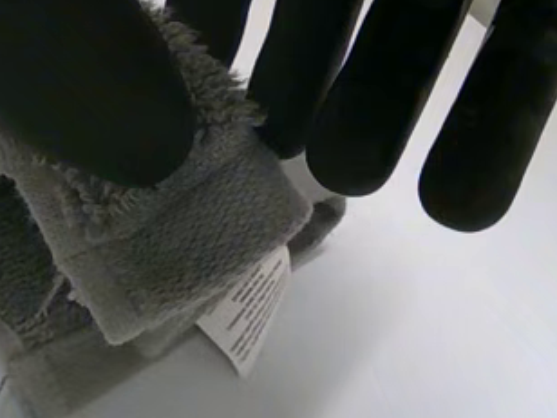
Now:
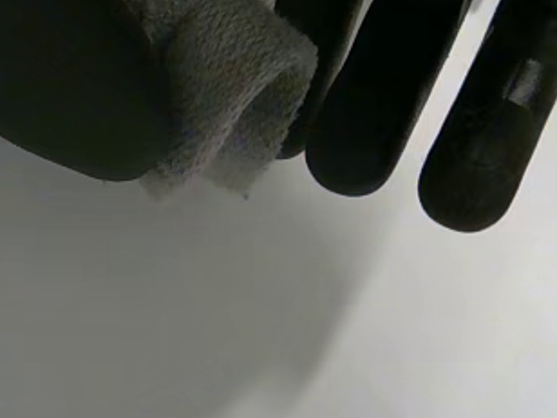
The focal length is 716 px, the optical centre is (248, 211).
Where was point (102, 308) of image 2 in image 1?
out of view
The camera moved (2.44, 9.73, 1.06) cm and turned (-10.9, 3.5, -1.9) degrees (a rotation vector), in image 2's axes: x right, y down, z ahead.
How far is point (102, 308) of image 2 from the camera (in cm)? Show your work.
Match in image 1: out of view, so can't triangulate
Depth ≈ 14.3 cm
